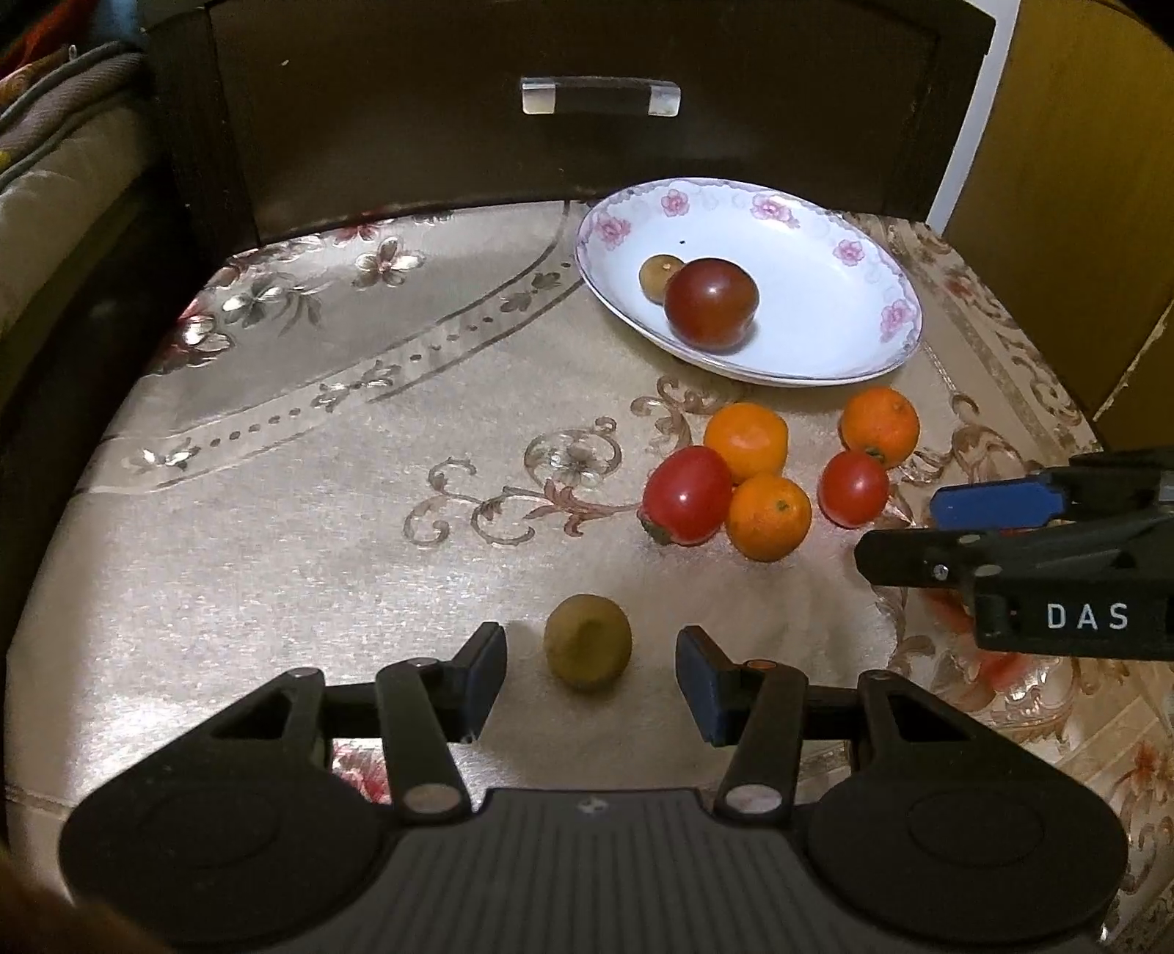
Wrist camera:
Which edge of the photo, left or right, is the white floral-rimmed plate located at (837, 316) farther from? left
Viewed in portrait after a clockwise quarter-turn, does the white floral-rimmed plate located at (837, 316) lie toward the top or bottom? bottom
Which half of a non-mirrored copy of this photo contains the part of the cloth located at (340, 472), left or right? left
